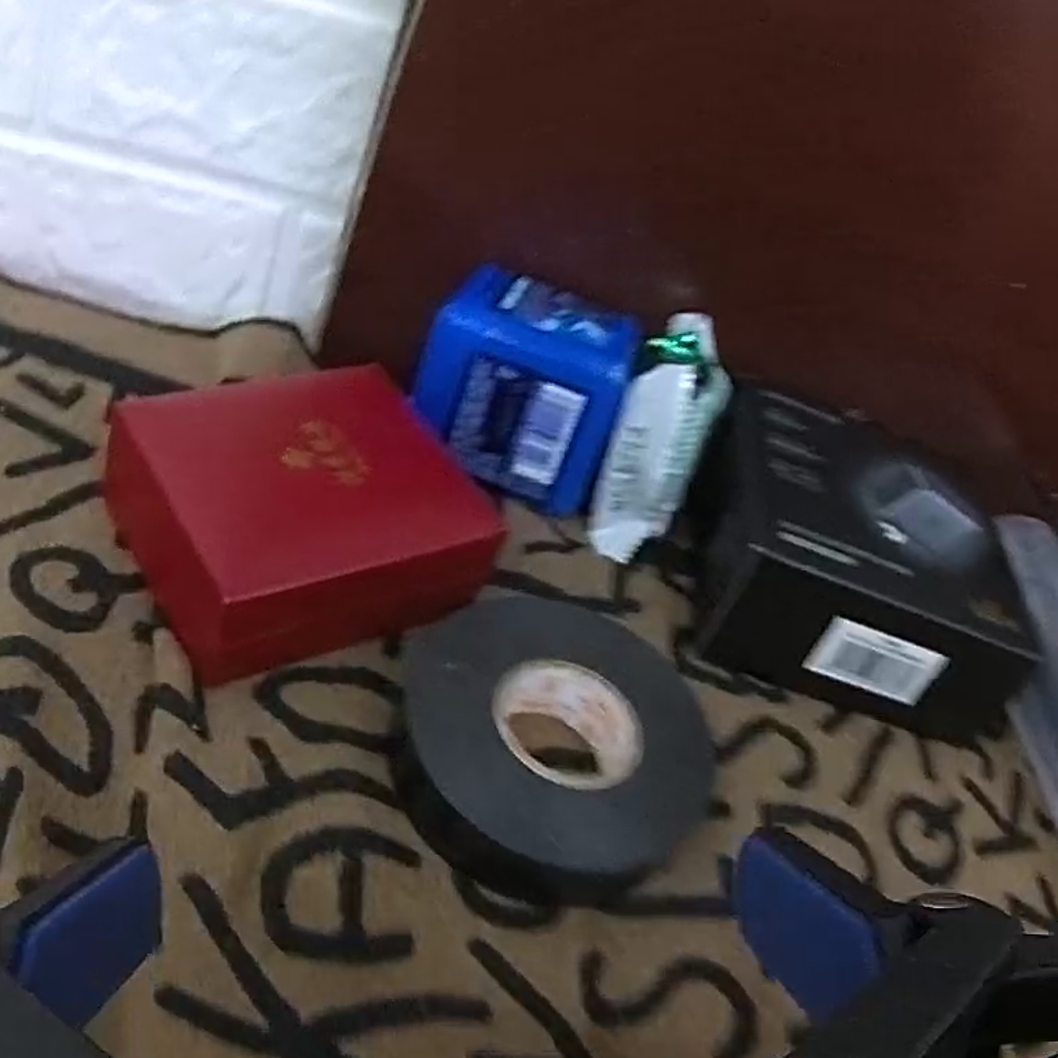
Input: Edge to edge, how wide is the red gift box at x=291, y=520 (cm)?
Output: The breadth of the red gift box at x=291, y=520 is about 9 centimetres.
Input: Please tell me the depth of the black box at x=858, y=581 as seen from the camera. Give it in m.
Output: Looking through the camera, the black box at x=858, y=581 is about 0.26 metres away.
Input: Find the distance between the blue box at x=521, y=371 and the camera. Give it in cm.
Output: From the viewpoint of this photo, the blue box at x=521, y=371 is 29 centimetres away.
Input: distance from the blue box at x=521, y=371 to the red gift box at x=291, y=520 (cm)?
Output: The blue box at x=521, y=371 and the red gift box at x=291, y=520 sit about 9 centimetres from each other.
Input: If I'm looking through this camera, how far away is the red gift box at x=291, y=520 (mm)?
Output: The red gift box at x=291, y=520 is at a depth of 236 millimetres.
